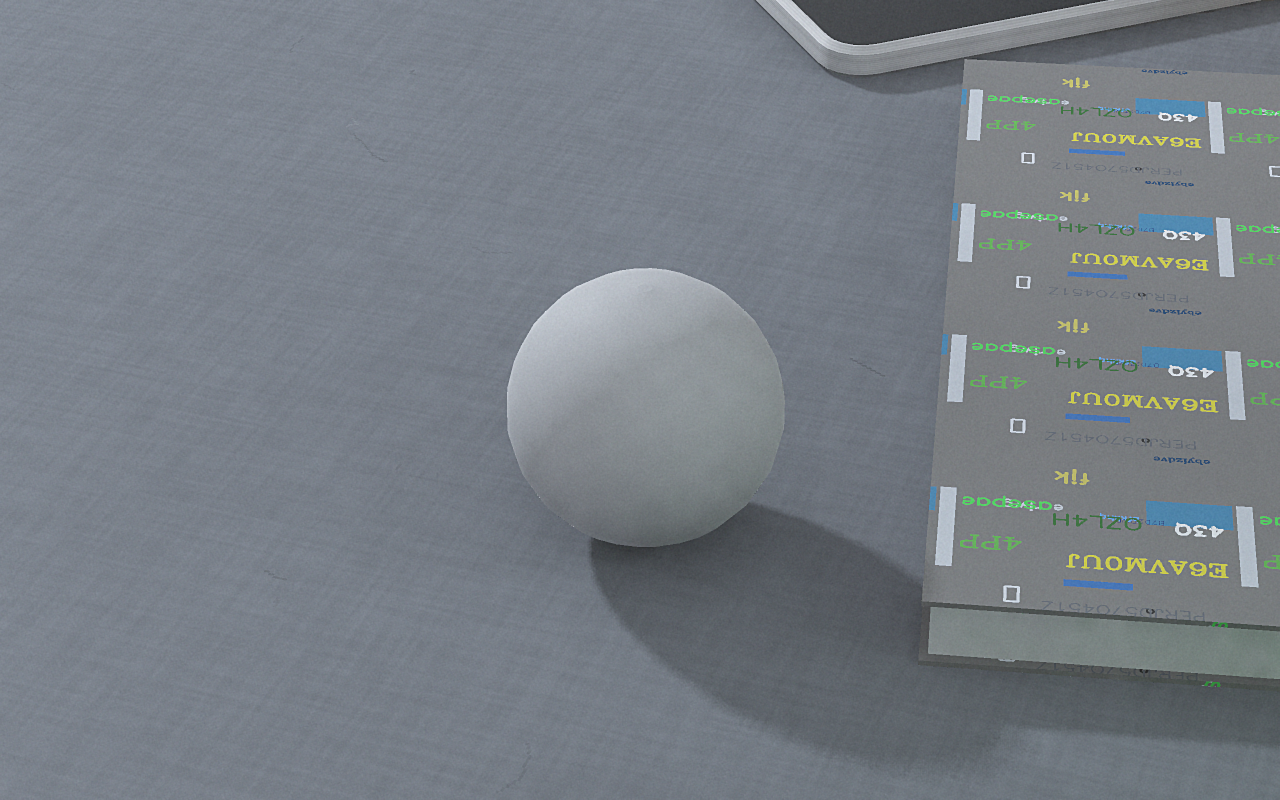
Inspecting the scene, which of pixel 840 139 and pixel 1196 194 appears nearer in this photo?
pixel 1196 194

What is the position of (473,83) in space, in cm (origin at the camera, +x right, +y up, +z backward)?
(-3.8, 7.2, -67.9)

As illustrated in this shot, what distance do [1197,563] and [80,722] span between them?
18.6 centimetres

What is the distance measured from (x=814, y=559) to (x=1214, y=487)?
0.07m

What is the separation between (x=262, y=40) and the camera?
69.8 cm

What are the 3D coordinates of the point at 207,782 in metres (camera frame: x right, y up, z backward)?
(-0.069, -0.061, -0.476)

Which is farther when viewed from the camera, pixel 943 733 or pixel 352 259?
pixel 352 259

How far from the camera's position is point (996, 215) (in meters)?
0.60

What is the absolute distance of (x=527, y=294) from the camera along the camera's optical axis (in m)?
0.60

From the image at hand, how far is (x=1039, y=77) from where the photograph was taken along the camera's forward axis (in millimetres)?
651

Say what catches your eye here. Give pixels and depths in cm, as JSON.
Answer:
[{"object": "ball", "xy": [645, 407], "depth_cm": 49.8}]

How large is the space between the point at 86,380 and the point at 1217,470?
0.21m

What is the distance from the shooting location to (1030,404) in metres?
0.54

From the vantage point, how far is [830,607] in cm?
51.4

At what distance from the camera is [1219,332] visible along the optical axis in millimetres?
562

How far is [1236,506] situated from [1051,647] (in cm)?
4.5

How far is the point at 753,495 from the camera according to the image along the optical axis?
1.711ft

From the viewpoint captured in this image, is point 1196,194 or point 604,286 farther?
point 1196,194
